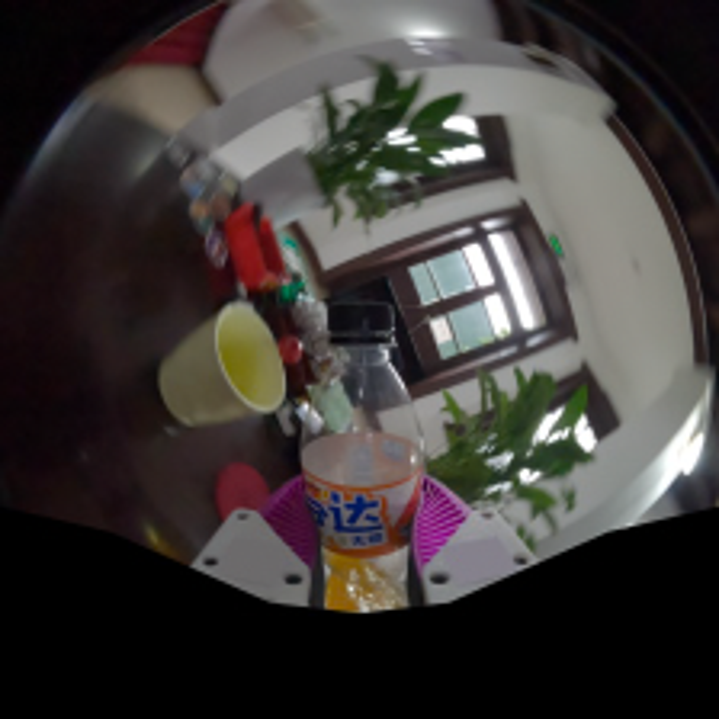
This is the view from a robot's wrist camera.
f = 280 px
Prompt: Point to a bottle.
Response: (364, 483)

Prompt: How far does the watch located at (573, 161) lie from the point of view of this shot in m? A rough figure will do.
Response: watch not found

